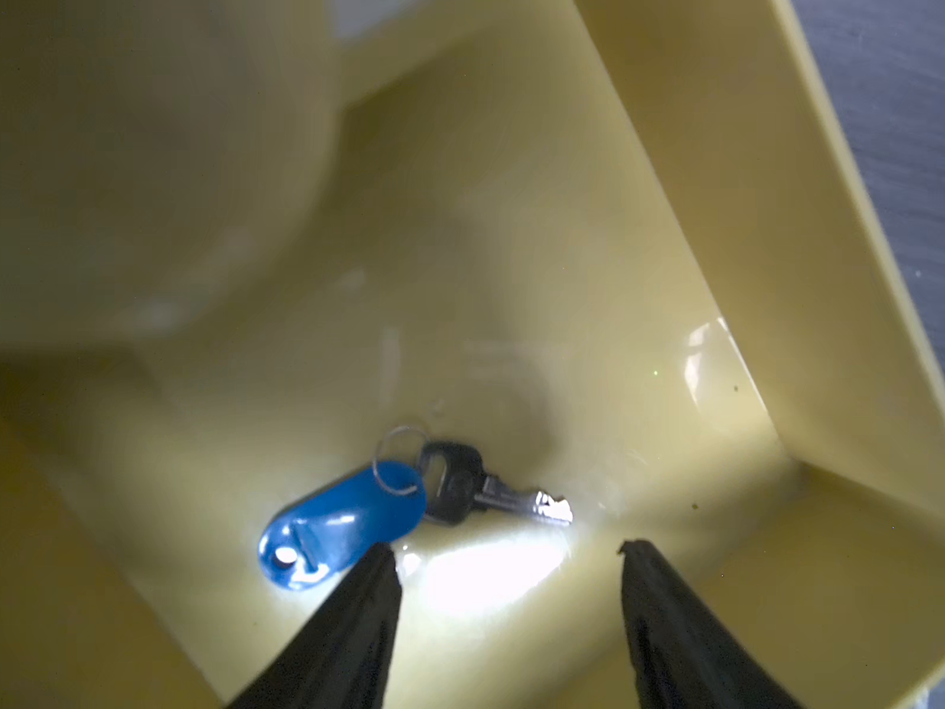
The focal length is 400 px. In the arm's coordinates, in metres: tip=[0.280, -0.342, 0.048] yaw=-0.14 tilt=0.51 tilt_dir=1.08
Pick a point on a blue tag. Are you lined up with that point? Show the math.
Blue tag: pixel (321, 535)
Spot straight below the gripper: (487, 515)
Error right in the picture ≈ -0.048 m
Error up in the picture ≈ -0.002 m
Picture right, in the arm's axes = (cos(yaw), sin(yaw)) = (cos(-0.14), sin(-0.14)) = (0.990, -0.140)
Picture up, in the arm's axes = (-sin(yaw), cos(yaw)) = (0.140, 0.990)
Move = error right × picture right + error up × picture up = -0.048 × (0.990, -0.140) + (-0.002) × (0.140, 0.990) = (-0.048, 0.005) m
New position = tip + move = (0.280, -0.342) + (-0.048, 0.005) = (0.232, -0.337) m
Distance to move = √((-0.048)² + 0.005²) = 0.048 m
Lined up (within 0.02 m)? 0.048 ≥ 0.02, so no
